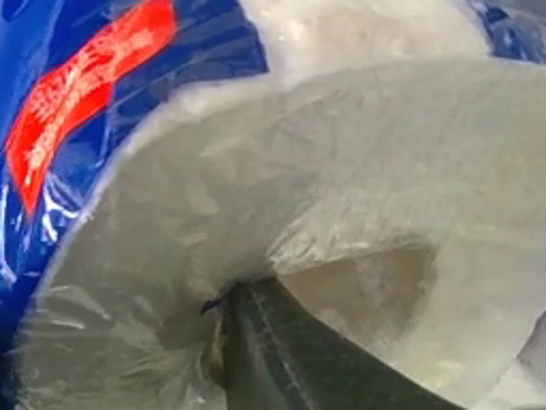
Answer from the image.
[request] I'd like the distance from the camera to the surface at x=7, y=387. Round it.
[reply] Its depth is about 5 in.
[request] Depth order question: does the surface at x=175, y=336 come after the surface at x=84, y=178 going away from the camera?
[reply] Yep
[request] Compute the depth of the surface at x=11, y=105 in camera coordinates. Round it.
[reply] Looks like 4 in.
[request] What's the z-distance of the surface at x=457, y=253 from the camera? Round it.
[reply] Approximately 6 in.
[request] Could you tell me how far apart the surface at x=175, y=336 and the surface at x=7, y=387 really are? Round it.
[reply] I'd say 1 in.
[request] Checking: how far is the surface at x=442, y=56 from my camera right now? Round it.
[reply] 4 in, roughly.
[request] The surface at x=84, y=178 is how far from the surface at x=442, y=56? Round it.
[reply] Straight line: 2 in.
